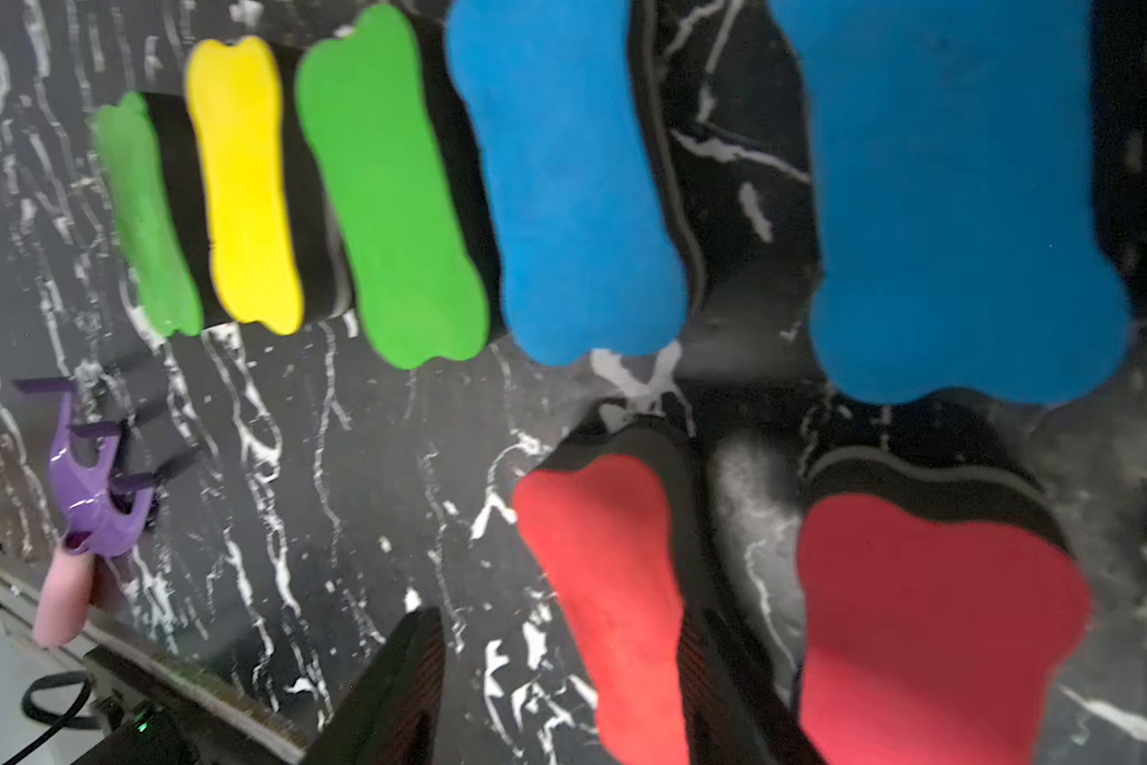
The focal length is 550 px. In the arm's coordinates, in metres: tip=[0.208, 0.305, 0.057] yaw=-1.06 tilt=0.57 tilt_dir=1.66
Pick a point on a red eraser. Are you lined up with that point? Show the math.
Red eraser: at (606, 573)
Where the gripper would land: (621, 561)
Gap right in the image ≈ -0.003 m
Gap up in the image ≈ -0.004 m
Image right, in the arm's axes = (cos(yaw), sin(yaw)) = (cos(-1.06), sin(-1.06)) = (0.489, -0.872)
Image up, in the arm's axes = (-sin(yaw), cos(yaw)) = (0.872, 0.489)
Move = gap right × image right + gap up × image up = -0.003 × (0.489, -0.872) + (-0.004) × (0.872, 0.489) = (-0.005, 0.001) m
Goal = tip + move = (0.208, 0.305) + (-0.005, 0.001) = (0.203, 0.306) m
Distance to move = √((-0.005)² + 0.001²) = 0.005 m
Lined up (within 0.02 m)? 0.005 < 0.02, so yes
